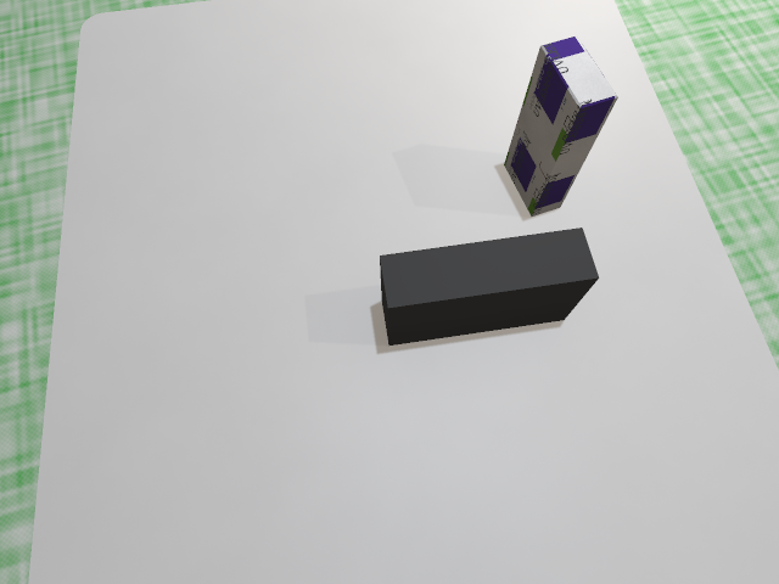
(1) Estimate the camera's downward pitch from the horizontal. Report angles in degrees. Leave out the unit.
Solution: 67
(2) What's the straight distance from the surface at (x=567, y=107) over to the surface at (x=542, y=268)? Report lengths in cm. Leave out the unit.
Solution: 8
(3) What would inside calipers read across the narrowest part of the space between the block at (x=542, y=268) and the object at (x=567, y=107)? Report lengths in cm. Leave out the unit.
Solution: 4
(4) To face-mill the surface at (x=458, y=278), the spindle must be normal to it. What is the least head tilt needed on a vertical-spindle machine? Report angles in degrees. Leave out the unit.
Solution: 0
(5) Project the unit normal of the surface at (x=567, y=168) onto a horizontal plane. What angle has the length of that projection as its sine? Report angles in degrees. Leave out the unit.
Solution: 90
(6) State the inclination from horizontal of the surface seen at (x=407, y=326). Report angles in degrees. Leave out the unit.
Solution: 90
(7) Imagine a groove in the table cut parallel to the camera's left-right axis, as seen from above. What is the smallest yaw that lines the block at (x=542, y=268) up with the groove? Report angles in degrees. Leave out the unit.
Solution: 9
